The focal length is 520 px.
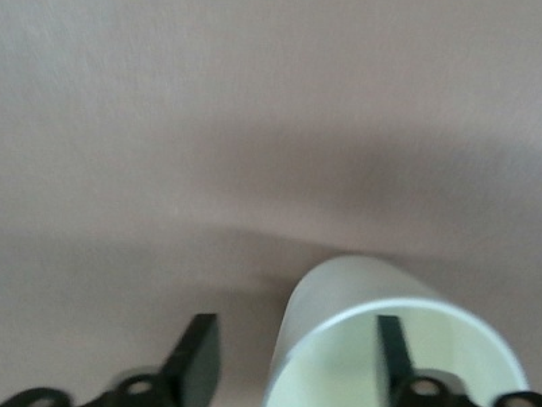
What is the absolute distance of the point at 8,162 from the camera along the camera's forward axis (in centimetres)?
21.3

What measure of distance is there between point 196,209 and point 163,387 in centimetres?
10.1

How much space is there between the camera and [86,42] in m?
0.205

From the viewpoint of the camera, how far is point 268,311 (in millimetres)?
227

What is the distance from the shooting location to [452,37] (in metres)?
0.207

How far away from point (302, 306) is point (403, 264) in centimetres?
6.3

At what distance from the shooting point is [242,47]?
0.678ft

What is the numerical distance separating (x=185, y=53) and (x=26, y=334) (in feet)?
0.429

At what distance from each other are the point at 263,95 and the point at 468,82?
0.284 feet

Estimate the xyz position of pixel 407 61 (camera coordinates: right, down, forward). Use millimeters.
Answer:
(57, -59, 208)

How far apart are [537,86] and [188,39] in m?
0.148

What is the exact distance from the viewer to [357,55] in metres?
0.208

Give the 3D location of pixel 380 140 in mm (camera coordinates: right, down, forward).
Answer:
(46, -26, 214)

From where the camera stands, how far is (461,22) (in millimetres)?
206

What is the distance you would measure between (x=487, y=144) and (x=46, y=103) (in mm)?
180

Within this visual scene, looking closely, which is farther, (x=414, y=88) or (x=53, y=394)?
(x=414, y=88)

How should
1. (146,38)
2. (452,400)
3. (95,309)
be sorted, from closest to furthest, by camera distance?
(452,400), (146,38), (95,309)

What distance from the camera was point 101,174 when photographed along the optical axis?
0.215 metres

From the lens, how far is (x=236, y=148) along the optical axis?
8.42 inches

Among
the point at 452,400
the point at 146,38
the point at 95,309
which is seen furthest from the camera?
the point at 95,309

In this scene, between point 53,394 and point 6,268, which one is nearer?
point 53,394

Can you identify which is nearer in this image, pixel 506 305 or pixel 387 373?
pixel 387 373

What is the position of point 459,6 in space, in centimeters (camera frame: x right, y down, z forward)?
(7.8, -8.2, 20.4)
